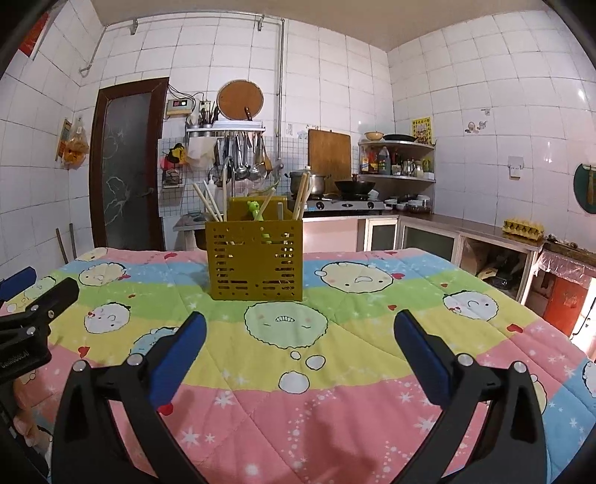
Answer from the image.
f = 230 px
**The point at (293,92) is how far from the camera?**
168.2 cm.

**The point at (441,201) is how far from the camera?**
181.4 cm.

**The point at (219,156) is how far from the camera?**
153.9 cm.

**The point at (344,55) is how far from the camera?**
175.9 cm.

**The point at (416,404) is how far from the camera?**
14.9 cm.

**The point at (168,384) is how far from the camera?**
6.4 cm.

